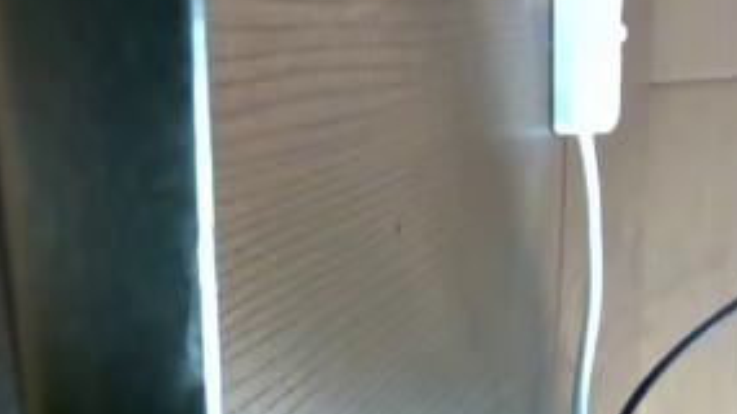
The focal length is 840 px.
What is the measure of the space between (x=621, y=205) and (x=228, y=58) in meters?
0.600

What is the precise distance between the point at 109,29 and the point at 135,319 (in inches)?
0.85

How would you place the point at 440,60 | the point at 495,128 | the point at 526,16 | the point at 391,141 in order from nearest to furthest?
1. the point at 391,141
2. the point at 440,60
3. the point at 495,128
4. the point at 526,16

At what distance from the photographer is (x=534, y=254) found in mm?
444

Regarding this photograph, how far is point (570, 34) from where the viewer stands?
17.82 inches

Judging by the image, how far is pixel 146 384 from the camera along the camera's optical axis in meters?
0.063

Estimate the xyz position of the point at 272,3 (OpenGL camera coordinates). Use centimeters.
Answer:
(-2.2, 4.4, -18.9)

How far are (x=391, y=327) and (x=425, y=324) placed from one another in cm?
3.1

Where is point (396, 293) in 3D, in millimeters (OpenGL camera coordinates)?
(8, -27, -266)

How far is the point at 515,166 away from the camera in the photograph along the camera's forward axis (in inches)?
15.66

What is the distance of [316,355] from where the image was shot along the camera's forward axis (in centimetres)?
21.3

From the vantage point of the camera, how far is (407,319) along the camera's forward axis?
0.274 metres

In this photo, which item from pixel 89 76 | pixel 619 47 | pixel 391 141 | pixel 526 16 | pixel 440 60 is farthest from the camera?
pixel 619 47

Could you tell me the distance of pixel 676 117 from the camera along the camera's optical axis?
86.8 cm

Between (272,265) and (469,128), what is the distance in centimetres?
15.9

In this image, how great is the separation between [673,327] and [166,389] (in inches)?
35.26

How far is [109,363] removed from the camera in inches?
2.43

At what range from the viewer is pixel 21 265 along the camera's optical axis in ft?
0.195

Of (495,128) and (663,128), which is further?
(663,128)

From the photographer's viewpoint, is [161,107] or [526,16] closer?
[161,107]

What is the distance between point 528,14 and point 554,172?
0.100 m

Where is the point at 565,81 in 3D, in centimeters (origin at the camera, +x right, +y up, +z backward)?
(9.5, 6.1, -45.7)

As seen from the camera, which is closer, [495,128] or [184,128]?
[184,128]
